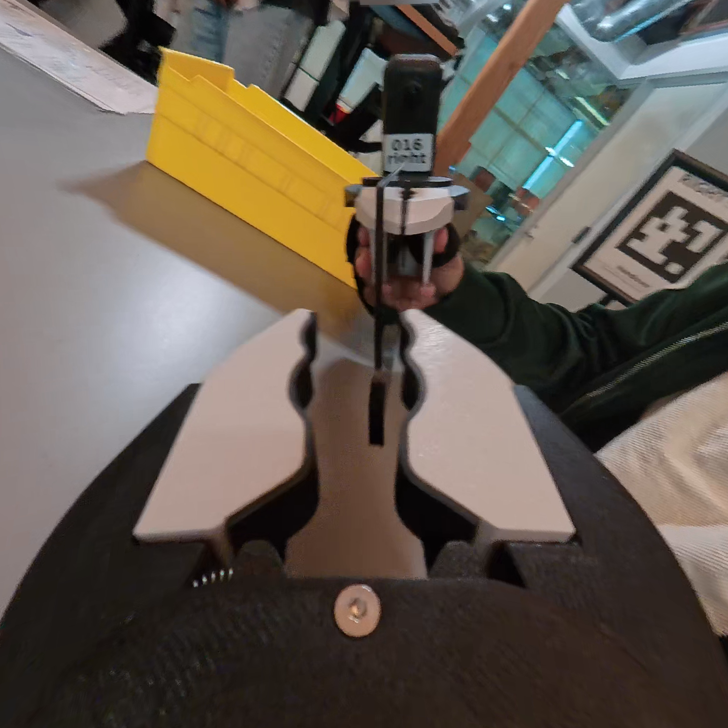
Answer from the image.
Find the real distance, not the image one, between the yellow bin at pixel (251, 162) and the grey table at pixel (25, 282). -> 9.7 in
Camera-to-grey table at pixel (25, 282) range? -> 8.0 in
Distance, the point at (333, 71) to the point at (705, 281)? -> 64.7 in
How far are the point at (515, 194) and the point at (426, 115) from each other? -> 205.1 in
